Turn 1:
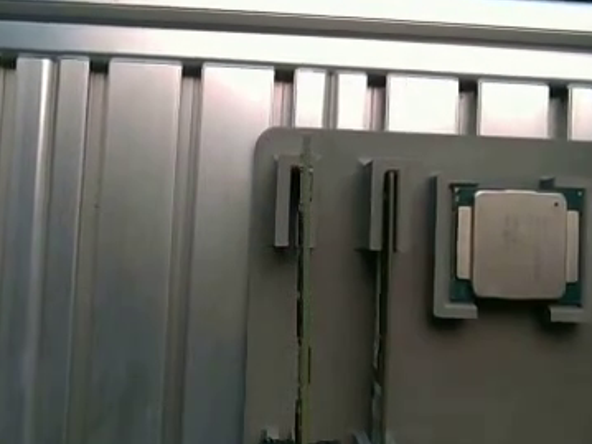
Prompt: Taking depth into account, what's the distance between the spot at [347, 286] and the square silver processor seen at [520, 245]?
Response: 7.1cm

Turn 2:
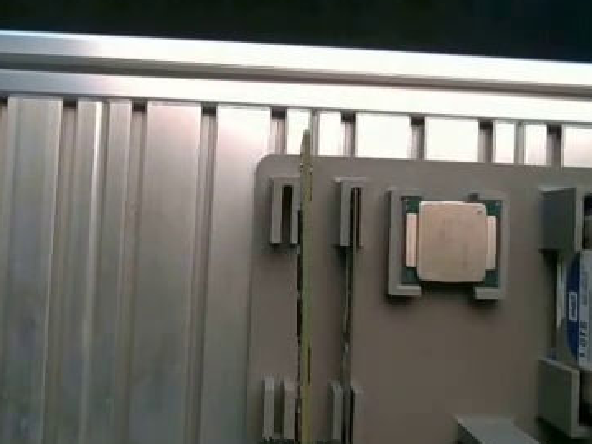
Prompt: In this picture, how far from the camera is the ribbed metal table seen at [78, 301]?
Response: 36.1cm

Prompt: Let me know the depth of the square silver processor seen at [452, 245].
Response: 35.2cm

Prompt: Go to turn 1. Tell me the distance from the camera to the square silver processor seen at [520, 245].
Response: 26.0cm

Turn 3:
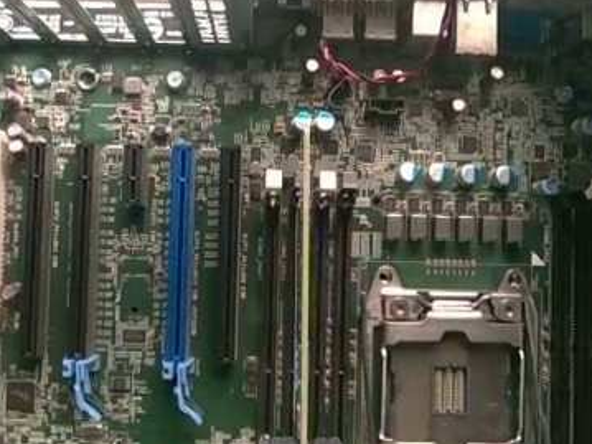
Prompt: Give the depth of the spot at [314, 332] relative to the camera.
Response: 27.9cm

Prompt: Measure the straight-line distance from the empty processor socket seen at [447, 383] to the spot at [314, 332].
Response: 6.1cm

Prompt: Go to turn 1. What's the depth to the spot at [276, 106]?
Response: 28.1cm

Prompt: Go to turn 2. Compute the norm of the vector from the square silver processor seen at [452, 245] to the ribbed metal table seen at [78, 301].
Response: 20.9cm

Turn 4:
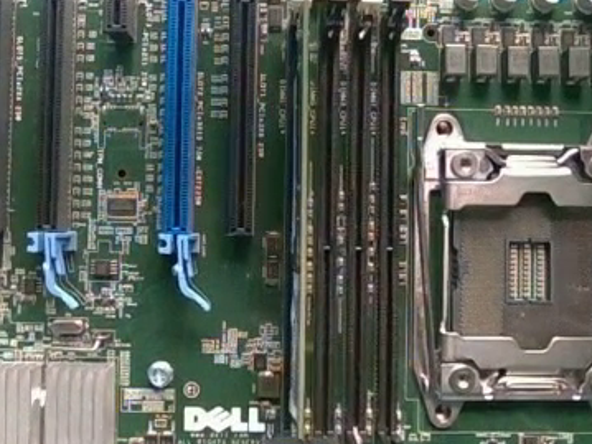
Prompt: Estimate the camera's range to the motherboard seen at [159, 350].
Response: 21.4cm

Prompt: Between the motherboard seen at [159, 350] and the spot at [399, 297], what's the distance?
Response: 8.1cm

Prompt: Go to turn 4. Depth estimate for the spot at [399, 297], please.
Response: 21.7cm

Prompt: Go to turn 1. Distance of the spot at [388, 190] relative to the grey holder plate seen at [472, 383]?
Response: 9.1cm

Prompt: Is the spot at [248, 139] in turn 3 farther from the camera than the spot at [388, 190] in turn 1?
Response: Yes

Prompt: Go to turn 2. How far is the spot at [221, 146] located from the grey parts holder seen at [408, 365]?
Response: 16.1cm

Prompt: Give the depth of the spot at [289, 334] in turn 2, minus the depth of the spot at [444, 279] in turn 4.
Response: 14.6cm

